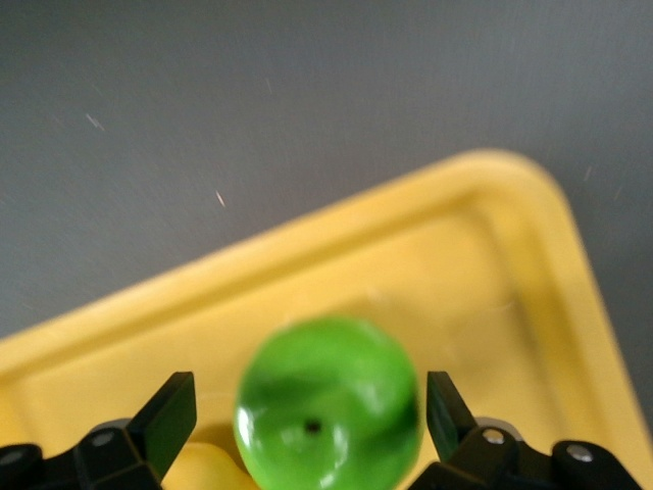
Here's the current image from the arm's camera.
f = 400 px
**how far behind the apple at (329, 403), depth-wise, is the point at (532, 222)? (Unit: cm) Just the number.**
2.4

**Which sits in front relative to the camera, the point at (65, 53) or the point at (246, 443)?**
point at (246, 443)

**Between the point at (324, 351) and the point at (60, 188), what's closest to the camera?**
point at (324, 351)

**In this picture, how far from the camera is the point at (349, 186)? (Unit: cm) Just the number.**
20.0

